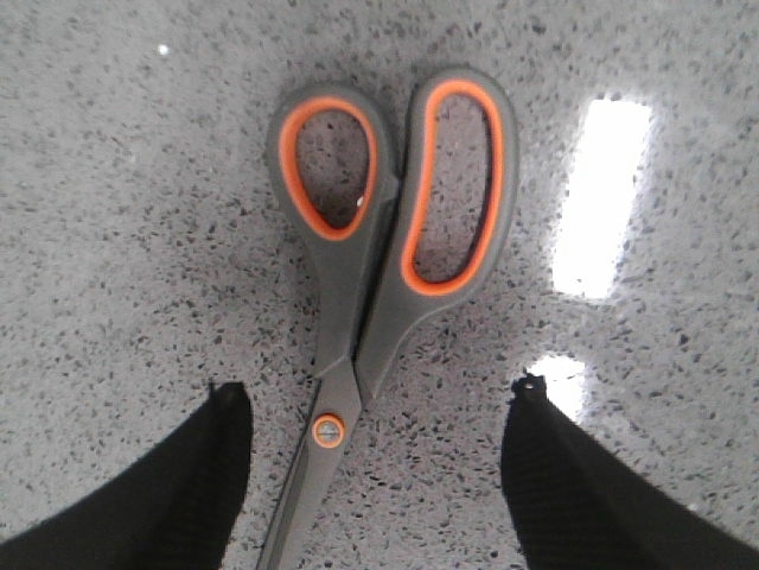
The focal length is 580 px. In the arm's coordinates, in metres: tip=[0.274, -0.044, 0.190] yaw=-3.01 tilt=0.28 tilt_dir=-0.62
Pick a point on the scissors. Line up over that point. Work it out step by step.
Scissors: at (375, 296)
Where the gripper would land: (418, 333)
Gap right in the image ≈ -0.014 m
Gap up in the image ≈ 0.010 m
Image right, in the arm's axes = (cos(yaw), sin(yaw)) = (cos(-3.01), sin(-3.01)) = (-0.991, -0.131)
Image up, in the arm's axes = (-sin(yaw), cos(yaw)) = (0.131, -0.991)
Move = gap right · image right + gap up · image up = -0.014 · (-0.991, -0.131) + 0.010 · (0.131, -0.991) = (0.015, -0.008) m
Target = tip + move = (0.274, -0.044) + (0.015, -0.008) = (0.289, -0.052) m
Distance to move = √(0.015² + (-0.008)²) = 0.017 m
Lined up to begin with (within 0.02 m)? 0.017 < 0.02, so yes
